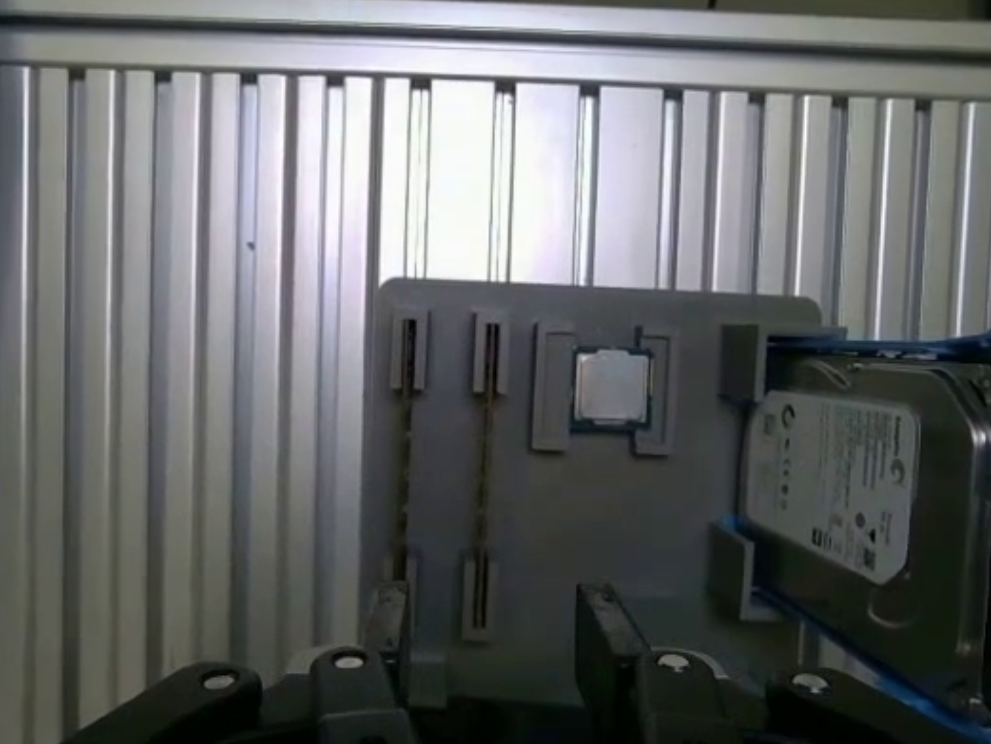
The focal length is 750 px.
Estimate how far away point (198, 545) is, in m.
0.35
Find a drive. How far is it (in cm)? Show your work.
Location: (856, 514)
Endpoints: (879, 668), (904, 355)
Size in the image = √((904 - 879)² + (668 - 355)²) = 314 px
Actual size ≈ 10.2 cm
Depth = focal length · actual size / size in the image = 750 · 10.2 / 314 = 24.4 cm
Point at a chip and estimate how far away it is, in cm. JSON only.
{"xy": [609, 389], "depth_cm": 33.6}
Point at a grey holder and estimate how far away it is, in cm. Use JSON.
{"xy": [592, 535], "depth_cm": 35.0}
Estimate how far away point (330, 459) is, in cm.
35.3
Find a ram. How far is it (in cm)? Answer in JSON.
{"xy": [482, 480], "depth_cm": 34.6}
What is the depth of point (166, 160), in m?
0.35
